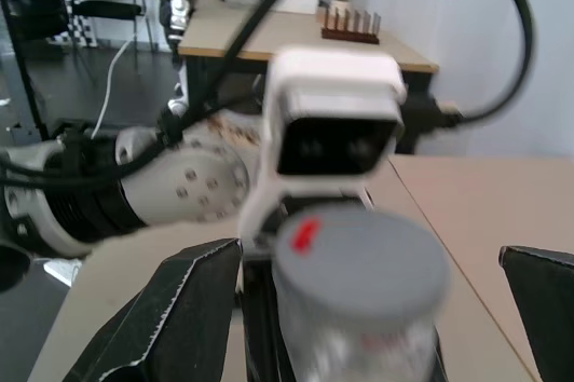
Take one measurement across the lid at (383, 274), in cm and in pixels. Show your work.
True size ~ 4.5 cm
Edges: (276, 248), (444, 290)
Apparent size = sqrt((444 - 276)**2 + (290 - 248)**2) = 173 px
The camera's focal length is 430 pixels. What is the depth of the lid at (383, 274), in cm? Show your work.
Distance from the camera = focal length * true size / apparent size = 430 * 4.5 / 173 = 11.2 cm
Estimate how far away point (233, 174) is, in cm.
24.2
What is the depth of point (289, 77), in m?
0.135
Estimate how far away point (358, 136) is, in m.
0.146
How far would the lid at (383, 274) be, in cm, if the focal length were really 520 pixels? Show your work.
Distance from the camera = focal length * true size / apparent size = 520 * 4.5 / 173 = 13.5 cm
